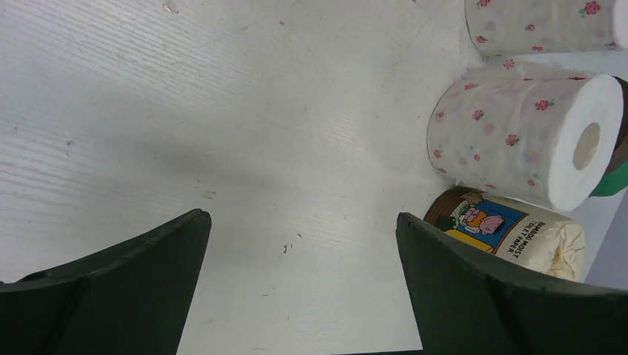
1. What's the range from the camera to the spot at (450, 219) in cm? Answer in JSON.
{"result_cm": 32.7}
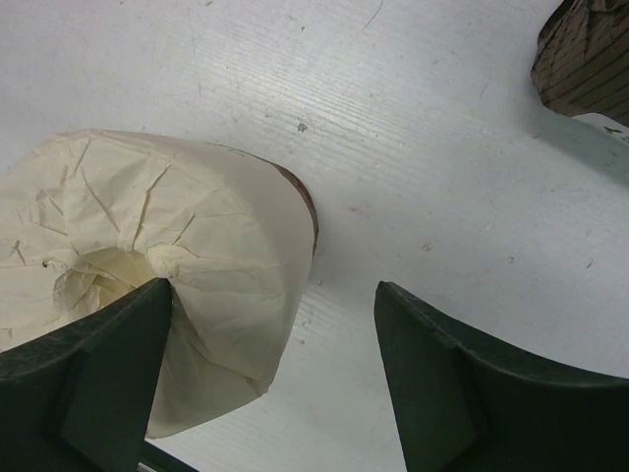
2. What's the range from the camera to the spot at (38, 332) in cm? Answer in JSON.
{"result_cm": 14.0}
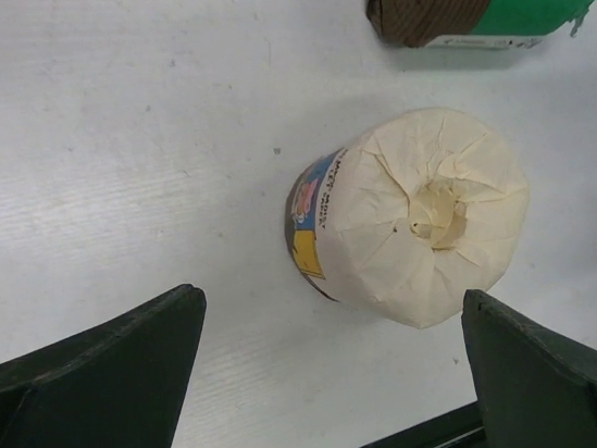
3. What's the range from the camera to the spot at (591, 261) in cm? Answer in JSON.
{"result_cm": 39.7}
